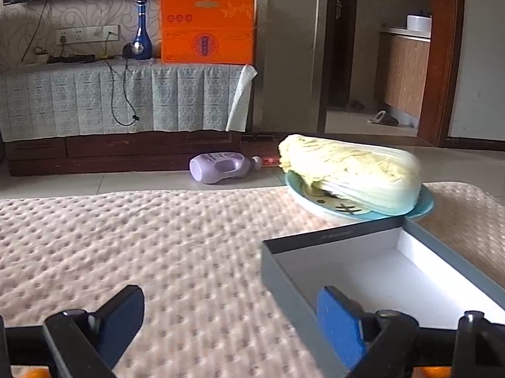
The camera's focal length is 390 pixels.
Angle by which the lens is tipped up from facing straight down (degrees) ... 66 deg
